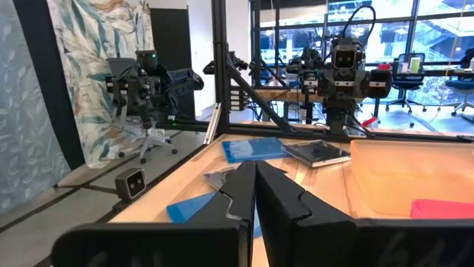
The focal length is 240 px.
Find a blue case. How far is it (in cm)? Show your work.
Location: (255, 149)
Edges: (224, 152), (280, 147)
Size in the image = sqrt((280 - 224)^2 + (152 - 147)^2) = 56 px
Physical size ≈ 15.4 cm
Distance from the camera = focal length * physical size / size in the image = 240 * 15.4 / 56 = 66.0 cm
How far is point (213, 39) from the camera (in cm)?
75.8
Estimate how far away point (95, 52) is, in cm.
252.5
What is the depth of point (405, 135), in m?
0.708
